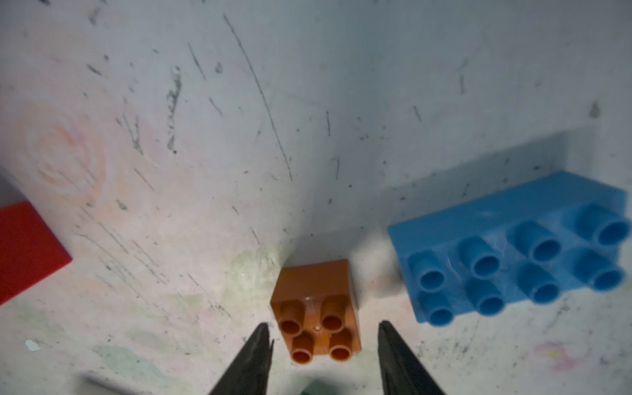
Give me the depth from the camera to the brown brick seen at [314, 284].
3.5 inches
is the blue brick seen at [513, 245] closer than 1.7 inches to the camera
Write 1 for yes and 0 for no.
0
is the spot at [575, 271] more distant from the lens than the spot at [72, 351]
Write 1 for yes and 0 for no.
0
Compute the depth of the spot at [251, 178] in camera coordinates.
3.5 inches
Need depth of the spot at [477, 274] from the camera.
2.8 inches
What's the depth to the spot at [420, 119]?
3.0 inches
